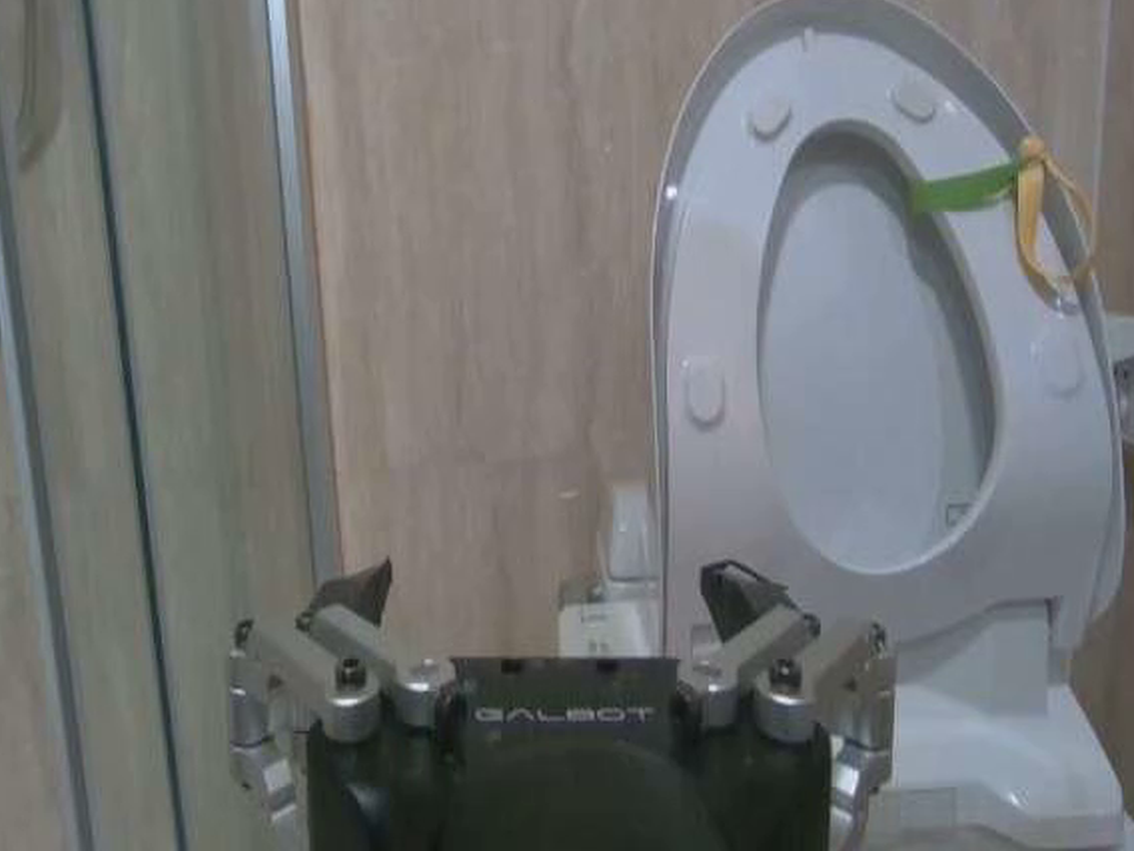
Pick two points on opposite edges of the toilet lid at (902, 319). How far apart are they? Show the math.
Actual span ≈ 36.3 cm
Endpoints: (652, 323), (1100, 316)
Span in pixels = √((1100 − 652)² + (323 − 316)²) = 448 px
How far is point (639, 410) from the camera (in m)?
0.889
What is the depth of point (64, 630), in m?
0.501
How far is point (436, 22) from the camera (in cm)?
84.5
